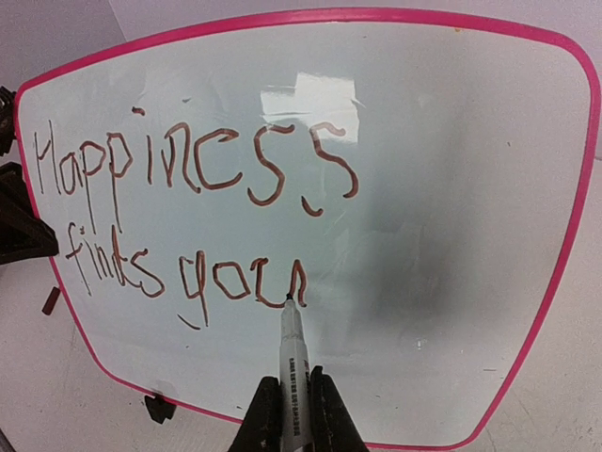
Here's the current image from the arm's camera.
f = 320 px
Tell me the distance between the camera and the spot at column 455, row 423.
Answer:
That's 187 millimetres.
Give the depth of the glossy white rectangular whiteboard seen at column 451, row 235 relative to the camera.
Answer:
The glossy white rectangular whiteboard seen at column 451, row 235 sits about 139 millimetres away.
Give an estimate of the distance between the slim pale-barrelled marker seen at column 293, row 363 and the glossy white rectangular whiteboard seen at column 451, row 235.
Answer:
approx 93 millimetres
So how far is the spot at column 553, row 388 from the spot at column 388, row 428?
Answer:
It comes to 181 millimetres.
